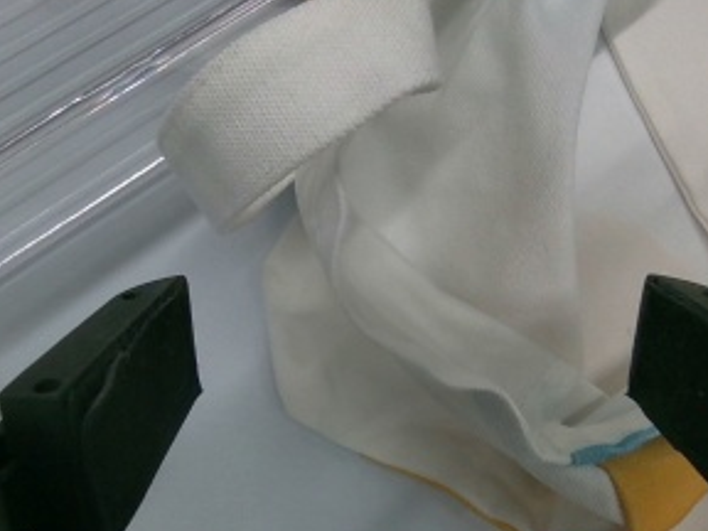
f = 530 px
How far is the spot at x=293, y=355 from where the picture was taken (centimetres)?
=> 18.3 centimeters
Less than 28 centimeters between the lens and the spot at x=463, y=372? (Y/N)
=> Y
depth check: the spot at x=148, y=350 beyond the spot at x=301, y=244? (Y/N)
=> N
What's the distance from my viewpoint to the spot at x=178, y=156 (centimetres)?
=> 10.6 centimeters
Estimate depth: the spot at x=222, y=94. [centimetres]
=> 9.2 centimeters
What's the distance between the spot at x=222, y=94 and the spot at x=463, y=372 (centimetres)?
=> 7.3 centimeters
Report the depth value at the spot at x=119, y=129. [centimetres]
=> 18.3 centimeters
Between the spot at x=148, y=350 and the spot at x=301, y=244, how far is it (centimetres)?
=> 10.2 centimeters
